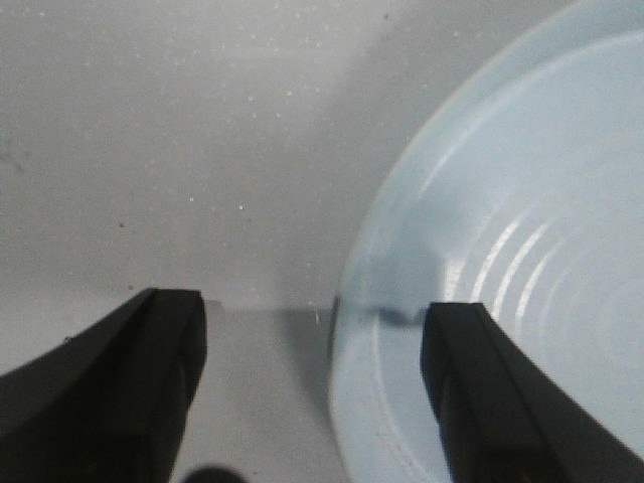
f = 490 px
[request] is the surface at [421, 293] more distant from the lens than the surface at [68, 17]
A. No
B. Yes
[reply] B. Yes
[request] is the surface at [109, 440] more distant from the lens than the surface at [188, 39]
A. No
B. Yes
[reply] A. No
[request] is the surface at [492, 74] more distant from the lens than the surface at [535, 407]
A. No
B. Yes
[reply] B. Yes
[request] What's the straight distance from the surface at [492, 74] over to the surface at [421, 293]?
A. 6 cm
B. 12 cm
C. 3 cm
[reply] A. 6 cm
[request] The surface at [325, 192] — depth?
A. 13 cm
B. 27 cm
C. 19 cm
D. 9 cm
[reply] A. 13 cm
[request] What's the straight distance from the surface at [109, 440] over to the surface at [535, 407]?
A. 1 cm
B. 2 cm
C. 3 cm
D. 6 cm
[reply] D. 6 cm
